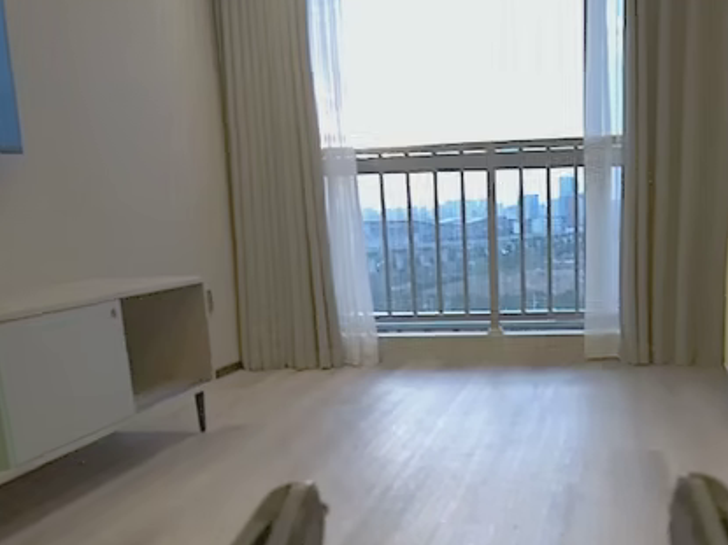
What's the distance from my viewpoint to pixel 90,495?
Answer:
approx. 7.3 feet
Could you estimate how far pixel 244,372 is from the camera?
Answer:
approx. 12.1 feet
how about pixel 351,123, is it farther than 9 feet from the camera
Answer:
yes
